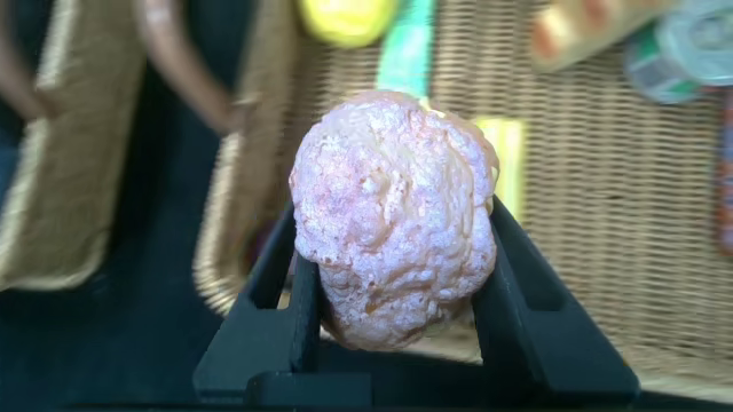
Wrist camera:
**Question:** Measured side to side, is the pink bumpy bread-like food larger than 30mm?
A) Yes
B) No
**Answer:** A

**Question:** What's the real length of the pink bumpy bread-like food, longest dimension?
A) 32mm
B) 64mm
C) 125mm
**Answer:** B

